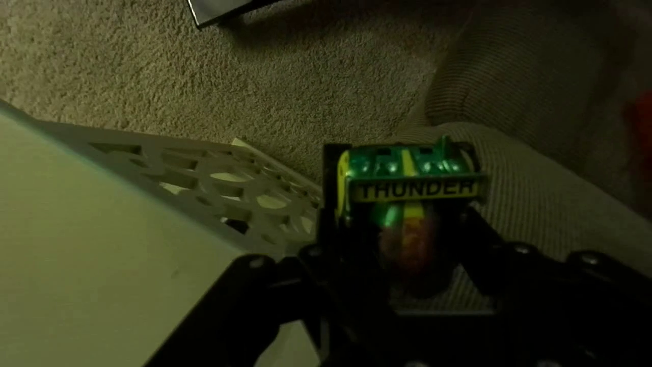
> Is it the spot at [527, 186] or the spot at [3, 242] that's farther from the camera?
The spot at [527, 186] sits farther back.
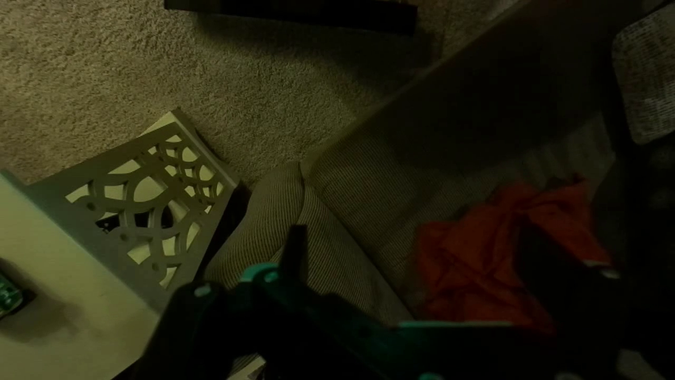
> Is it the spot at [285, 118] or the spot at [512, 193] that's farther from the camera?
The spot at [285, 118] sits farther back.
